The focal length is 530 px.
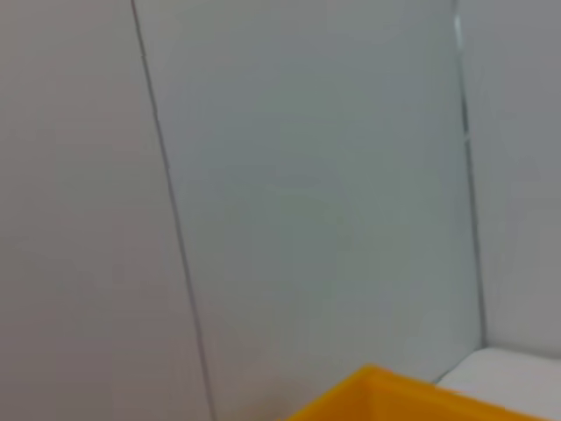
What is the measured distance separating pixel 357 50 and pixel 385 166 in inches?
4.54

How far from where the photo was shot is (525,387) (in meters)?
0.573

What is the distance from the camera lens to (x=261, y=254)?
0.435m

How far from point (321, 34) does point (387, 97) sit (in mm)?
104

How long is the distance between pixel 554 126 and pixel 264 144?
1.081ft

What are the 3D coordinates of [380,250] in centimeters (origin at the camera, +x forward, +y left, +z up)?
(53.6, -10.6, -3.8)

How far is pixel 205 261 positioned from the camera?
399 mm

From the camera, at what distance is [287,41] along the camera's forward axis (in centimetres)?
44.6

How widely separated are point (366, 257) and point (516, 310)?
0.797 feet

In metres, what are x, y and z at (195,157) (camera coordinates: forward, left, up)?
(0.391, 0.058, 0.041)

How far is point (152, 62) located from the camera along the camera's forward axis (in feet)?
1.203

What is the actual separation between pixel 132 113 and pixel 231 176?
3.56 inches

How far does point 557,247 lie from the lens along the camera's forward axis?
0.593 metres

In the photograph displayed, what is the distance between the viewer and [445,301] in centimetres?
61.8

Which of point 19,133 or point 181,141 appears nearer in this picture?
point 19,133

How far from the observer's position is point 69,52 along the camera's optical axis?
1.082 feet

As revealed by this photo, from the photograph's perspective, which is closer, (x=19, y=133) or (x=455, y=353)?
(x=19, y=133)

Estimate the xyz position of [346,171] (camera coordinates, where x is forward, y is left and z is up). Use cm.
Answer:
(49.8, -6.7, 3.9)

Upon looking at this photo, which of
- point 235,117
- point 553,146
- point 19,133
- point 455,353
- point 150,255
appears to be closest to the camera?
point 19,133

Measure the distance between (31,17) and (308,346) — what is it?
12.97 inches

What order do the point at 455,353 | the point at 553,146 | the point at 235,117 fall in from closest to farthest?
1. the point at 235,117
2. the point at 553,146
3. the point at 455,353

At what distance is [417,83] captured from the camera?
1.852 ft
